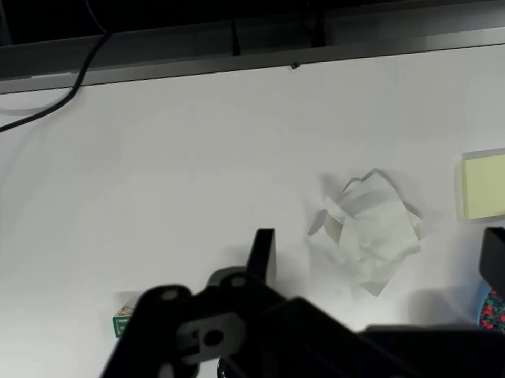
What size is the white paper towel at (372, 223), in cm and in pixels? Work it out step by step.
Real span ~ 12.5 cm
Endpoints: (334, 264), (399, 196)
Span in the image = sqrt((399 - 334)**2 + (264 - 196)**2) = 94 px
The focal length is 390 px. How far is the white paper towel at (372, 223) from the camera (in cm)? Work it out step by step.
Distance = focal length * real span / span in the image = 390 * 12.5 / 94 = 51.9 cm
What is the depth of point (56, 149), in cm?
49.5
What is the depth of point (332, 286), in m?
0.531
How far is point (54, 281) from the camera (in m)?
0.535
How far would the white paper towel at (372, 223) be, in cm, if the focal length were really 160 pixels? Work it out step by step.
Distance = focal length * real span / span in the image = 160 * 12.5 / 94 = 21.3 cm
